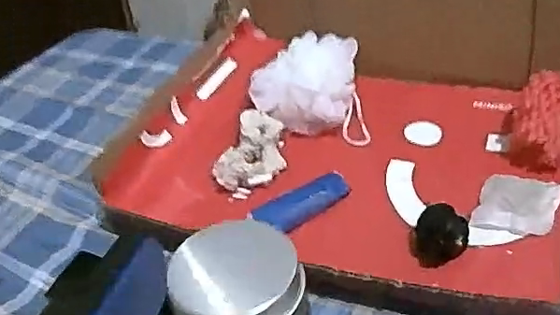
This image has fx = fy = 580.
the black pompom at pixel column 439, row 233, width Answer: Around 3.7 cm, I'd say.
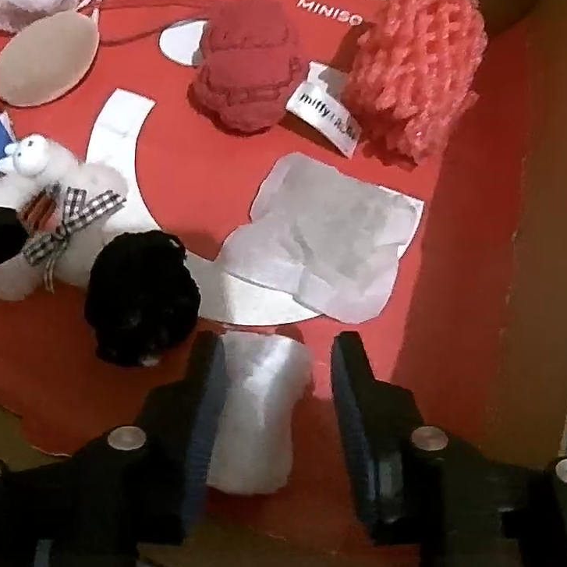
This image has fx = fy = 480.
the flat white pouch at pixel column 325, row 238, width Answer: Around 5.6 cm, I'd say.
